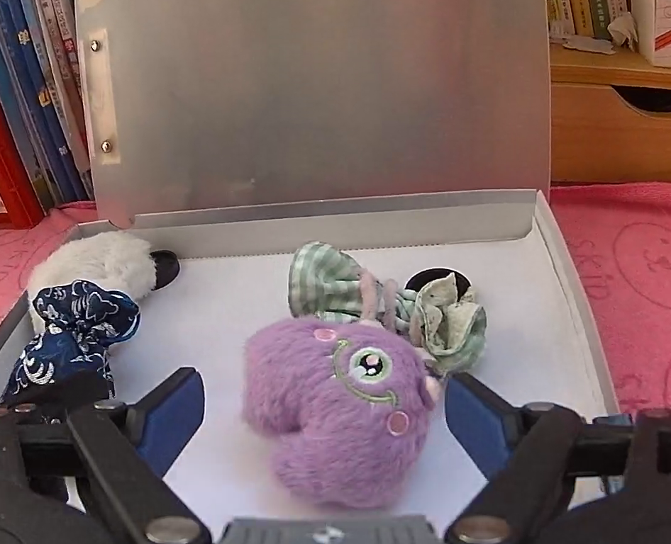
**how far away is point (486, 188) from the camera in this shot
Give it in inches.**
11.8

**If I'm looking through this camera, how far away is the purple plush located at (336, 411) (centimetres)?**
18.1

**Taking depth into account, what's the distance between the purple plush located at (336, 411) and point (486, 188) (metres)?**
0.178

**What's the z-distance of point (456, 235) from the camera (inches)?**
11.6

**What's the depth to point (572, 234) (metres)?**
0.300

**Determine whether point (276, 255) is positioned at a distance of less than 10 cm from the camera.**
No.

